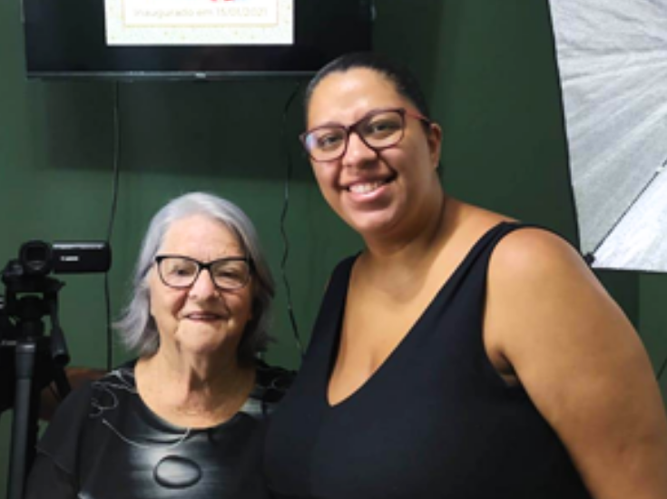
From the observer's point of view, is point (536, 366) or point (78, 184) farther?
point (78, 184)

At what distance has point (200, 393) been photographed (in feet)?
4.27

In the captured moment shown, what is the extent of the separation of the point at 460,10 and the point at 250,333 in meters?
1.32

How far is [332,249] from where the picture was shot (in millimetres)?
2228

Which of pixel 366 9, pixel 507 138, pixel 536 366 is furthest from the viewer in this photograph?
pixel 507 138

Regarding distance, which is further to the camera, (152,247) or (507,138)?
(507,138)

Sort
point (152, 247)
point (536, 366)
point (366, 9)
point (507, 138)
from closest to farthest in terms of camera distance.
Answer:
point (536, 366), point (152, 247), point (366, 9), point (507, 138)

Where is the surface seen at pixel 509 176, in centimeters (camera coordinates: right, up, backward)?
(51, 21, -232)

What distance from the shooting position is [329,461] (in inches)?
44.3

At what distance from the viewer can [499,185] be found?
2.32 meters

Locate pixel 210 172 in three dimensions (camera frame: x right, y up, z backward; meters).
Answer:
(-0.34, 0.21, -2.15)

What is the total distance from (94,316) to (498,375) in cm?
136

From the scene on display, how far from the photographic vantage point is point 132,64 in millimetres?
1882

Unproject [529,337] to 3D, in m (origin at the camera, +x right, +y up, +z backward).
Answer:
(0.25, -0.11, -1.04)

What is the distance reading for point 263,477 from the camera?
125 centimetres

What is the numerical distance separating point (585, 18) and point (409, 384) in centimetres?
90

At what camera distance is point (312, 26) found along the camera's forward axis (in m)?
1.91

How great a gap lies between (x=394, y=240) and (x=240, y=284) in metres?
0.28

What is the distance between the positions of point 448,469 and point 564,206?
1.46 meters

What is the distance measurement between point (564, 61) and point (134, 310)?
0.99 meters

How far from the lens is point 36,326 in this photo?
54.1 inches

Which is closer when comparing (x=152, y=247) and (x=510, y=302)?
(x=510, y=302)

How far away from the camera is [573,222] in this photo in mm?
2373
